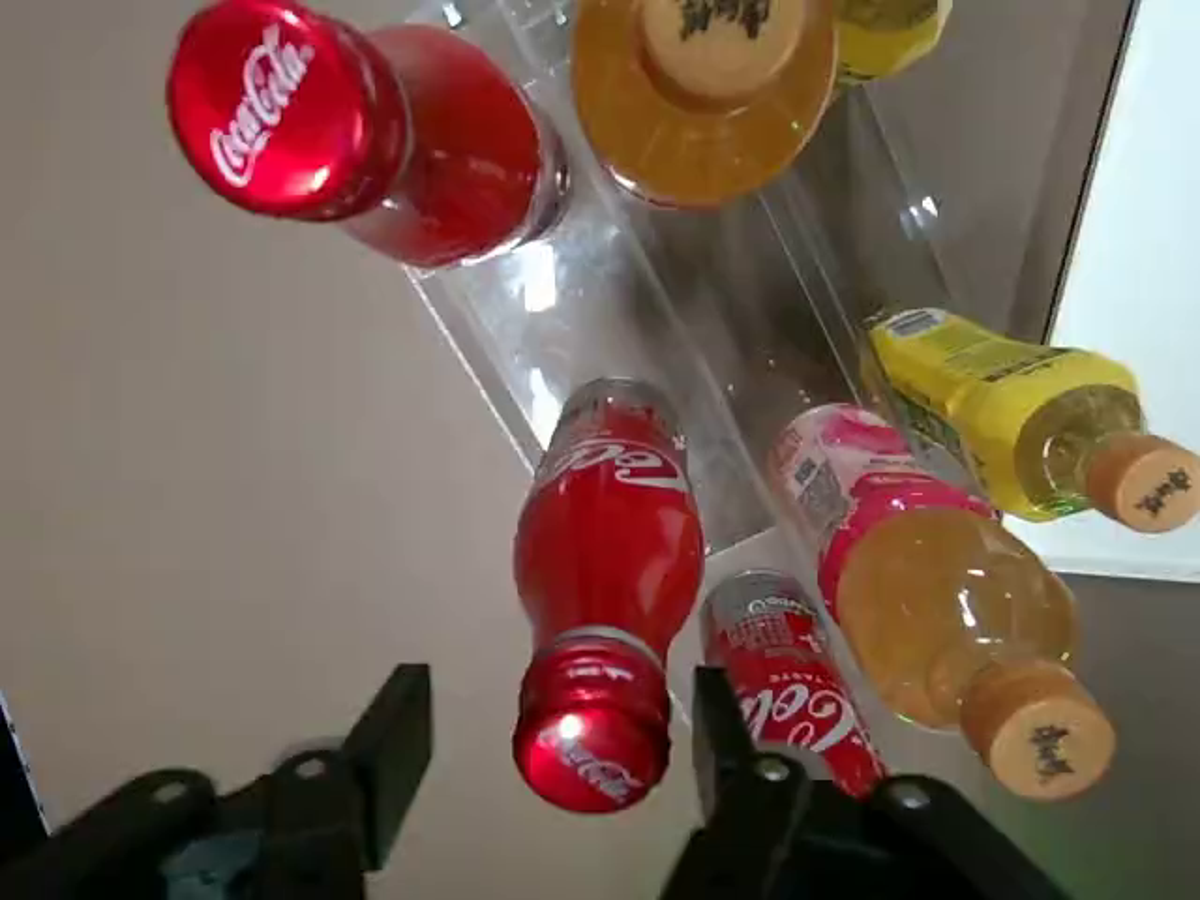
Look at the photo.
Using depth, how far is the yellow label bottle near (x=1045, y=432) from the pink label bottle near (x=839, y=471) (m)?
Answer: Approximately 0.074 meters.
